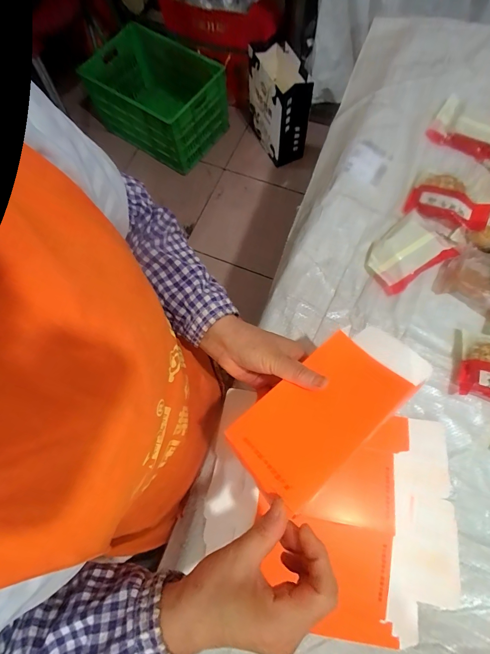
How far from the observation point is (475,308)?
0.478 m

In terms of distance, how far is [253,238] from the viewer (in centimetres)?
146.2

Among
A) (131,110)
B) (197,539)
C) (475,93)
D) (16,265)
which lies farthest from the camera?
(131,110)

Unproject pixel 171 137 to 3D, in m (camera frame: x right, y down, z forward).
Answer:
(-0.265, -0.682, 1.165)

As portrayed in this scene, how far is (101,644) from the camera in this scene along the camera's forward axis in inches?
9.82

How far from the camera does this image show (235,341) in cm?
33.6

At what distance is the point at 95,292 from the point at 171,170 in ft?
4.166

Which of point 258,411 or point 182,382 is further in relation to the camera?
point 182,382

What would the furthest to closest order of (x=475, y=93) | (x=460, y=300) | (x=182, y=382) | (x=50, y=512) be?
(x=475, y=93)
(x=460, y=300)
(x=182, y=382)
(x=50, y=512)

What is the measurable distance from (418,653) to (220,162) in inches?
58.89

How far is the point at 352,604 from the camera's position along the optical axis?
368 mm

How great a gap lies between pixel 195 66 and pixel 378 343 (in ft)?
4.392

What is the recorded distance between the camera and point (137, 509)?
354mm

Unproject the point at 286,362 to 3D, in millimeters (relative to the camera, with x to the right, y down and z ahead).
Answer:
(41, 36, 326)

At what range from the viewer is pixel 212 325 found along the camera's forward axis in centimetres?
34.6

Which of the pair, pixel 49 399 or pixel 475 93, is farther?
pixel 475 93

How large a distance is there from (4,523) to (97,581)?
164 millimetres

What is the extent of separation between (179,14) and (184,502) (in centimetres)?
153.1

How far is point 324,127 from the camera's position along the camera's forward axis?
1.464m

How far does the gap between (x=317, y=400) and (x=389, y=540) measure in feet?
0.703

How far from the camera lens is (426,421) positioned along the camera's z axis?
1.410 feet

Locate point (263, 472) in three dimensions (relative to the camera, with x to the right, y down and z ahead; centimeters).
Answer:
(1.6, 12.5, 28.0)

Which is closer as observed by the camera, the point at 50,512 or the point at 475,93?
the point at 50,512
